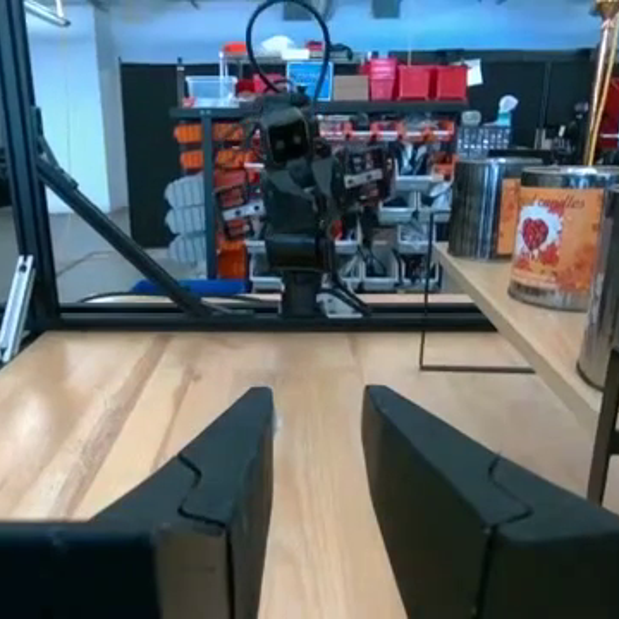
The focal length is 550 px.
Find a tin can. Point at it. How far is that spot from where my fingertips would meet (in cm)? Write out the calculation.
Where the fingertips would meet: pixel (315, 405), depth ≈ 10.9 cm
Tin can: pixel (563, 189), depth ≈ 34.5 cm
Forward = object depth − fingertip depth = 34.5 − 10.9 = 23.6 cm
Right of the fingertips ≈ 17.9 cm
Down from the fingertips ≈ -9.5 cm
Straight-line distance = √(forward² + right² + down²) = √(23.6² + 17.9² + (-9.5)²) = 31.1 cm
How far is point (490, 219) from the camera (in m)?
0.490
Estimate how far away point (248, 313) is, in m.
0.767
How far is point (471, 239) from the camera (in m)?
0.503
